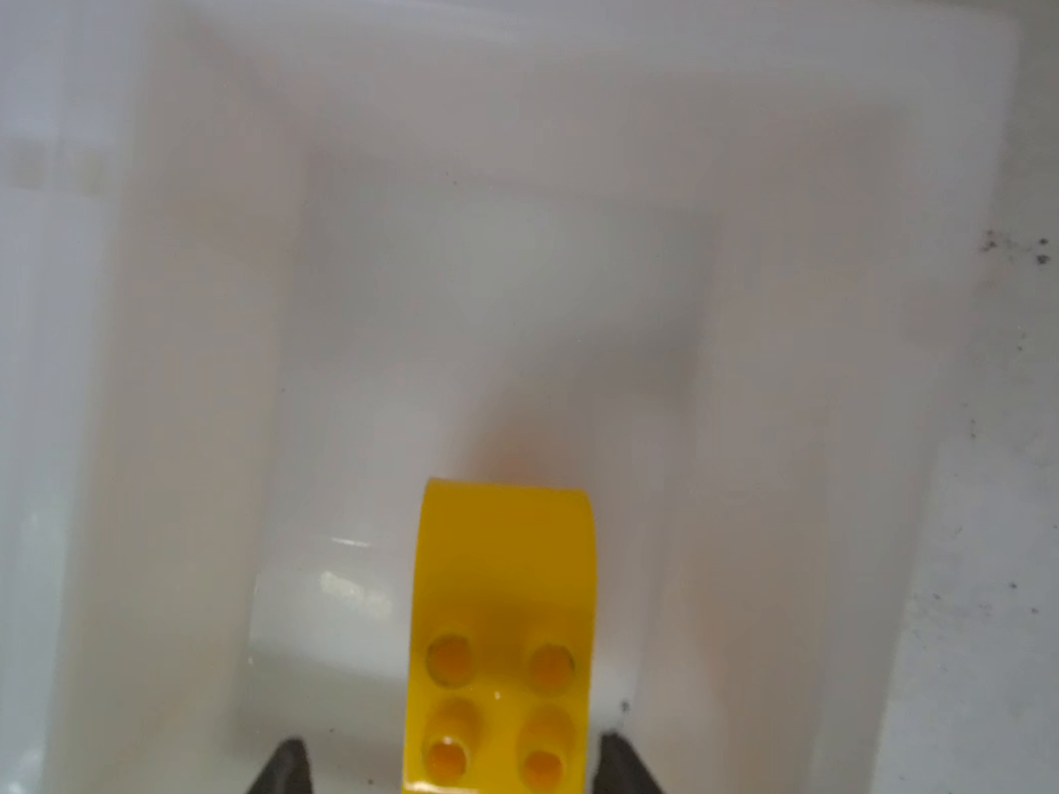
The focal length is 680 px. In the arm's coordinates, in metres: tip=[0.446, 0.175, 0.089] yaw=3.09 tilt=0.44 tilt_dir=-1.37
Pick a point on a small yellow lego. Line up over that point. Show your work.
Small yellow lego: pixel (499, 659)
Going straight down, the gripper lands at: (458, 704)
Error right in the image ≈ 0.006 m
Error up in the image ≈ 0.005 m
Image right, in the arm's axes = (cos(yaw), sin(yaw)) = (cos(3.09), sin(3.09)) = (-0.999, 0.052)
Image up, in the arm's axes = (-sin(yaw), cos(yaw)) = (-0.052, -0.999)
Move = error right × image right + error up × image up = 0.006 × (-0.999, 0.052) + 0.005 × (-0.052, -0.999) = (-0.006, -0.005) m
Goal = tip + move = (0.446, 0.175) + (-0.006, -0.005) = (0.440, 0.170) m
Distance to move = √((-0.006)² + (-0.005)²) = 0.008 m
Lined up before the move (within 0.02 m)? 0.008 < 0.02, so yes
